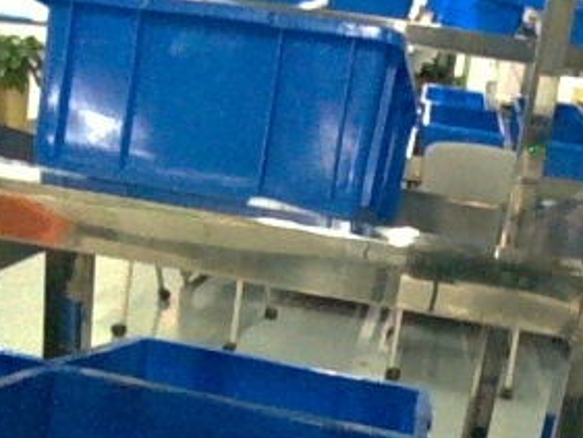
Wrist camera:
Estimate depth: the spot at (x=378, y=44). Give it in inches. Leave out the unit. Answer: 30.2
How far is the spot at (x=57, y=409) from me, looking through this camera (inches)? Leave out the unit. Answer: 38.3
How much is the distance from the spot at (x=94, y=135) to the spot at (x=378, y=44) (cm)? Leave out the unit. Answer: 27.8
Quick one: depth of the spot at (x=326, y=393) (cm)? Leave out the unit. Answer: 125.0
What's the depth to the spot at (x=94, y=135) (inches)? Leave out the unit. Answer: 32.0
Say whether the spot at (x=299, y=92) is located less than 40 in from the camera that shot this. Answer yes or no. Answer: Yes.
